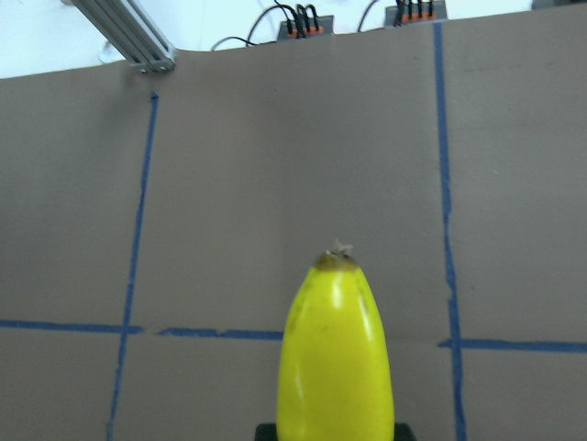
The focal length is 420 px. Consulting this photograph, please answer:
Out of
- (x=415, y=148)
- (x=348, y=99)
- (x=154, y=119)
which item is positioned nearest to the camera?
(x=415, y=148)

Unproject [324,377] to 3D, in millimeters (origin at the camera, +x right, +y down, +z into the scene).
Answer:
(9, 50, 134)

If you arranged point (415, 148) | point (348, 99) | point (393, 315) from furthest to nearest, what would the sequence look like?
point (348, 99) → point (415, 148) → point (393, 315)

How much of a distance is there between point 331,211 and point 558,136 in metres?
0.269

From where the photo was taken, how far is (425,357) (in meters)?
0.445

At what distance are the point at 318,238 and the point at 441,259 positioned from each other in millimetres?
141

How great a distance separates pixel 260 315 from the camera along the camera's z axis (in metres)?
0.500

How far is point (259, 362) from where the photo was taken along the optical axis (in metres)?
0.485

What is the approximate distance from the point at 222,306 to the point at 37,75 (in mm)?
520

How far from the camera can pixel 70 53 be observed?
84.3 cm

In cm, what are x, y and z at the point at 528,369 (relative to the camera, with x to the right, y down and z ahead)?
(23.2, 14.9, 42.0)

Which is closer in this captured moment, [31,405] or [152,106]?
[31,405]

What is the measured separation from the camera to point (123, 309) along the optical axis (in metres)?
0.545

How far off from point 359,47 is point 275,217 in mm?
256

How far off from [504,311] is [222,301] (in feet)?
1.035

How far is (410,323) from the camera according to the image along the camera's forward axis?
1.504ft

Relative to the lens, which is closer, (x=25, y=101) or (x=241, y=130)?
(x=241, y=130)

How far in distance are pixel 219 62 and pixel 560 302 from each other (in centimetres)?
52.7

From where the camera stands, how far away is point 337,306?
0.142 meters

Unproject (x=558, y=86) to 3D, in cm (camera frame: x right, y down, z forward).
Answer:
(30.7, -15.4, 49.2)

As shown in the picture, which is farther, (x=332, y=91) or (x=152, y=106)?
(x=152, y=106)

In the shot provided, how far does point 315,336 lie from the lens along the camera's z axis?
0.139 metres

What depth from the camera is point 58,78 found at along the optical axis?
27.15 inches
